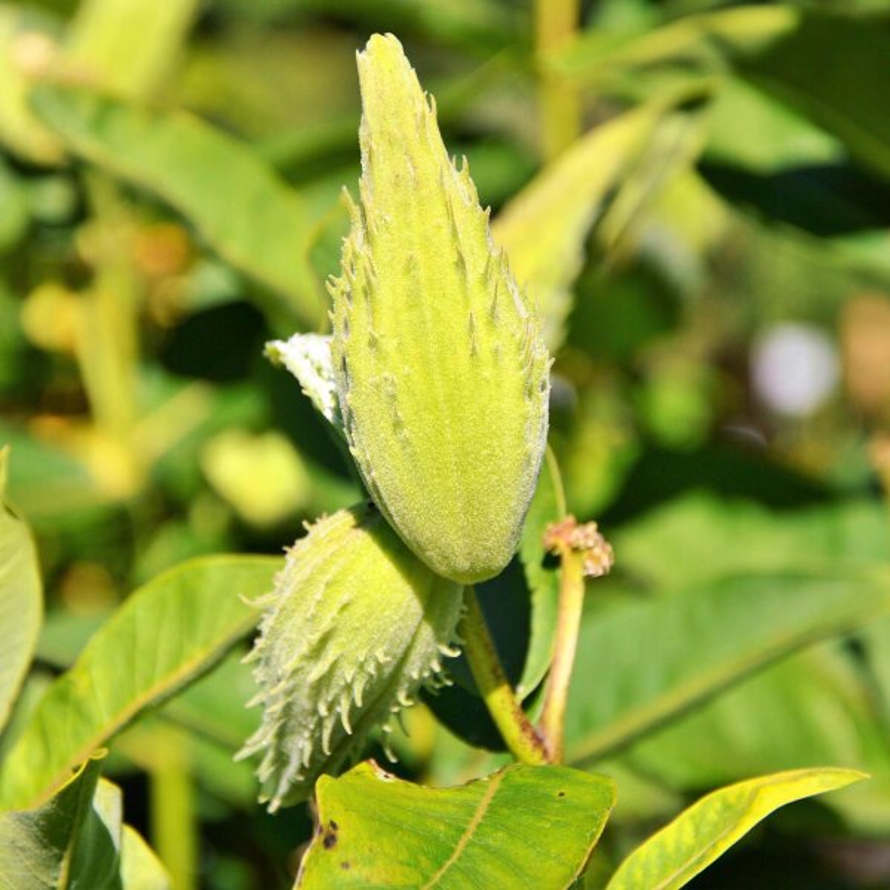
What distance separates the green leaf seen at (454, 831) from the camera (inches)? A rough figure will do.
It's 14 in away.
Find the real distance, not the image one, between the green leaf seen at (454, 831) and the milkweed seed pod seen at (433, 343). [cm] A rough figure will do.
Roughly 8 cm in a straight line.
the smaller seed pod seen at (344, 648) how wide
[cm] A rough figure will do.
Maybe 3 cm.
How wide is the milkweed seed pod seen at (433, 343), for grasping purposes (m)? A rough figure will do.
I'd estimate 0.03 m.
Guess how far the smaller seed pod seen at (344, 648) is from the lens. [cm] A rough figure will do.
Its depth is about 36 cm.
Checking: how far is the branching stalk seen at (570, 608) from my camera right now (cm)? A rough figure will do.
The depth is 39 cm.
